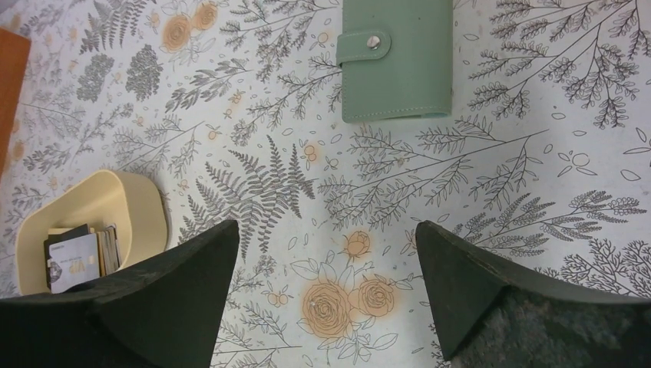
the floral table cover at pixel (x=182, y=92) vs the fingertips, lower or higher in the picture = higher
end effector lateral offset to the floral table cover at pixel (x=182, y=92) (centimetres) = left by 14.7
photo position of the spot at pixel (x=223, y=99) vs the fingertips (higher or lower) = higher
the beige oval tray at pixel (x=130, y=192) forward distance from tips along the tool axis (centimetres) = 10.8
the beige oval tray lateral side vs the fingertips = left
